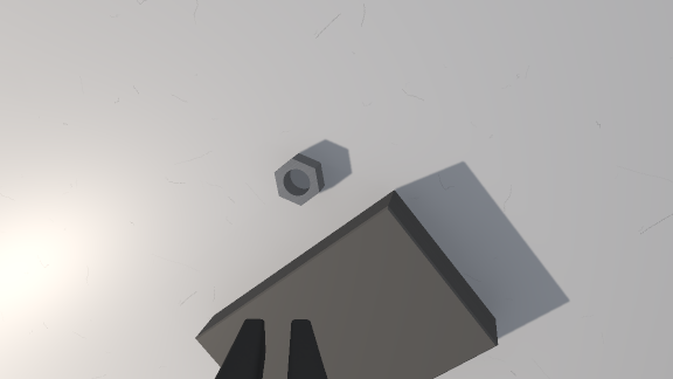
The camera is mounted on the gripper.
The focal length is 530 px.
[request] depth check: the nut at pixel (291, 188) vs the point at (553, 90), which is farther
[reply] The nut at pixel (291, 188)
[request] Find the distance between the box at pixel (365, 308) and the camera. Round it. Spell it out.
[reply] Twenty-four centimetres
[request] distance the point at (472, 282) and the nut at pixel (291, 188)
Round it. Spell it out.
[reply] Nine centimetres
[request] Distance from the box at pixel (365, 308) to the point at (341, 298)? Round it. Spell it out.
[reply] One centimetre
[request] Can you tell how far the point at (472, 282) is from the camera? Round it. Spell it out.
[reply] Twenty-five centimetres
